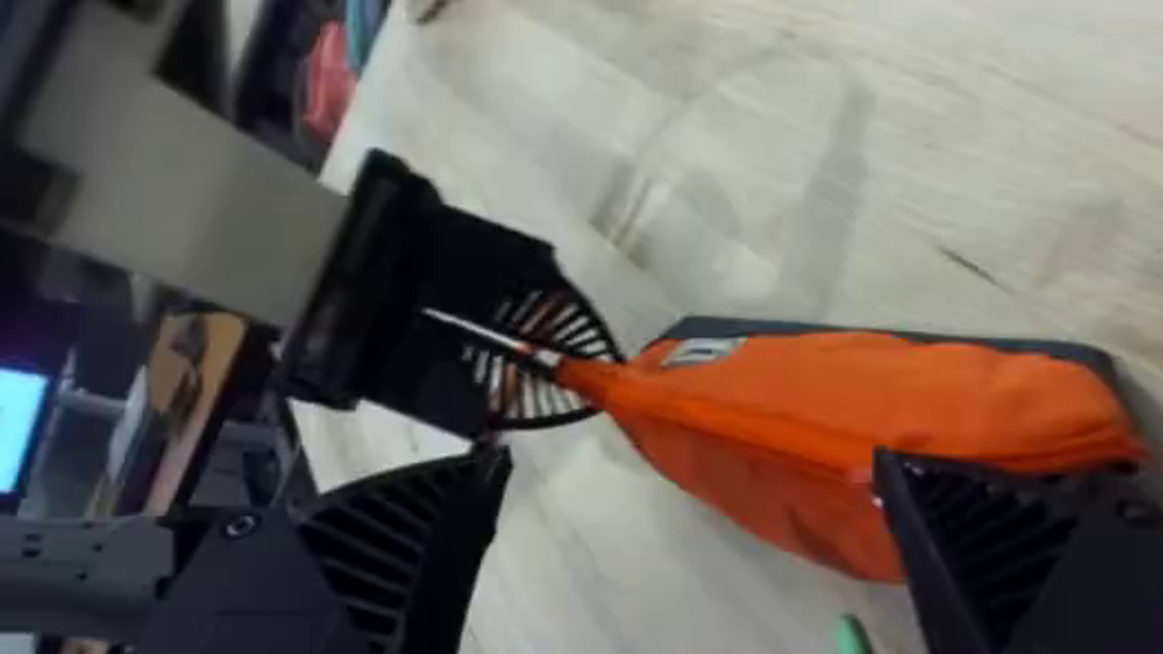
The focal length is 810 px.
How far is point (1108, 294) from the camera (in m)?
0.277
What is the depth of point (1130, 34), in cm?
28.9
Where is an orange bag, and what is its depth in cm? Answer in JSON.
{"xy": [757, 423], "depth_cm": 26.0}
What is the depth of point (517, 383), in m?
0.351
